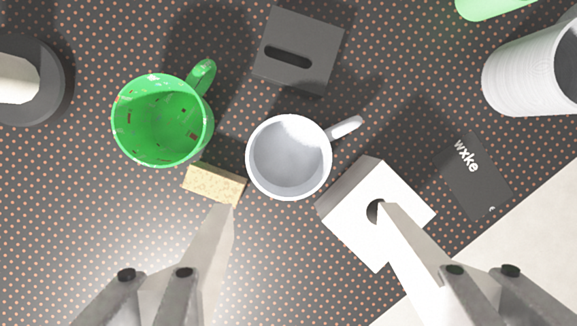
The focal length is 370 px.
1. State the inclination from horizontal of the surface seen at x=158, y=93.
About 85°.
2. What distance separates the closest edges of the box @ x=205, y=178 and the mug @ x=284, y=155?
About 11 millimetres.
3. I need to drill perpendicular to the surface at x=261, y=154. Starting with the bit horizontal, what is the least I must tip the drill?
About 90°.
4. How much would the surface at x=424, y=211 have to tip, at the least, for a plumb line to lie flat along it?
About 90°.
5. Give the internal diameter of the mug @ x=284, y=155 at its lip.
About 72 millimetres.
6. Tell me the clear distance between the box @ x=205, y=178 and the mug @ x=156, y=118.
About 6 millimetres.
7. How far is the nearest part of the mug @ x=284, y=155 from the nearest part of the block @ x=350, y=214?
About 20 millimetres.
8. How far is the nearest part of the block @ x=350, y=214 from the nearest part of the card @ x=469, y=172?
About 44 millimetres.
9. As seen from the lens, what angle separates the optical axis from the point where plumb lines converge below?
About 5°.
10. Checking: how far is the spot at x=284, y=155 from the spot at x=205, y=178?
About 86 millimetres.
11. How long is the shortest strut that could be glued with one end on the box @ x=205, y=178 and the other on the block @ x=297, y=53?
About 101 millimetres.
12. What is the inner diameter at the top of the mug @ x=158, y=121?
About 74 millimetres.
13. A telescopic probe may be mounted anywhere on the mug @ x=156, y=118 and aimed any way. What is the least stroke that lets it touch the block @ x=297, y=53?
About 33 millimetres.
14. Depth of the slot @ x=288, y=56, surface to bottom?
About 19 millimetres.
